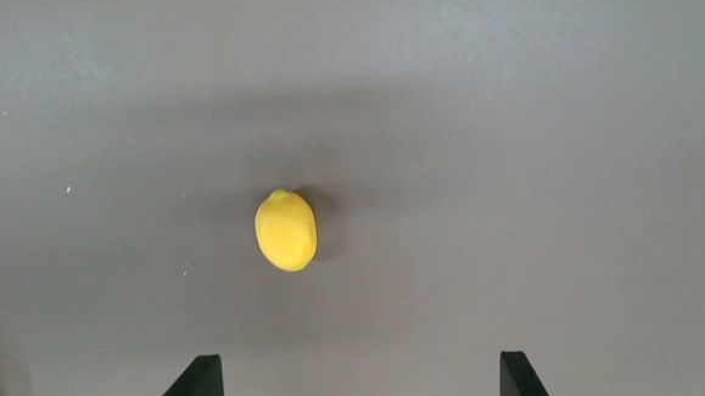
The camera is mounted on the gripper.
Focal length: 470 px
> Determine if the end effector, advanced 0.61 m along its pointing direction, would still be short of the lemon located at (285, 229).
nope
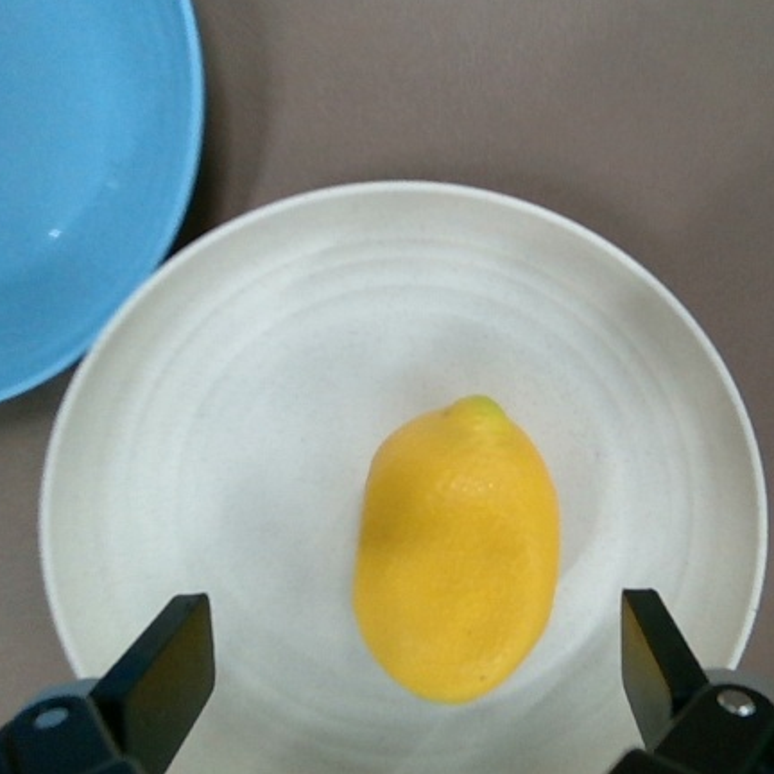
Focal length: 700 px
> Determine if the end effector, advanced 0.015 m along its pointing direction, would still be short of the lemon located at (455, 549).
yep
